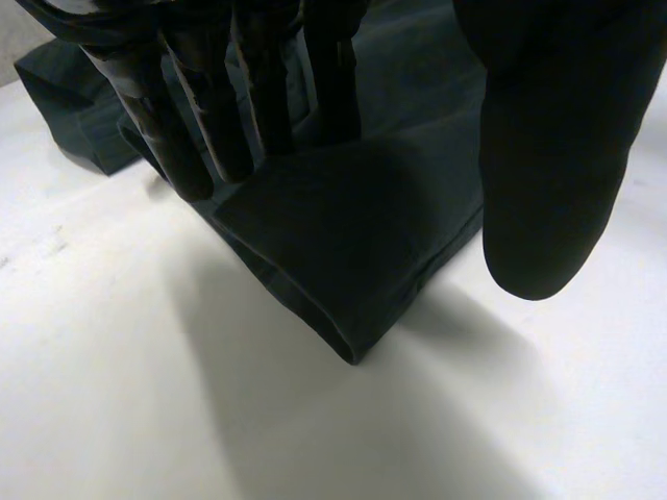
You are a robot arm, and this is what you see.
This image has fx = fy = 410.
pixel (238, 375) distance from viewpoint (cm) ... 14.7
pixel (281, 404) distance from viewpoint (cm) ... 13.6
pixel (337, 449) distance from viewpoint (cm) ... 12.3
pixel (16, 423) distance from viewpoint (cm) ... 15.4
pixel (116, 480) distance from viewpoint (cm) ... 13.0
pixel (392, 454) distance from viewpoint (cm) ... 11.9
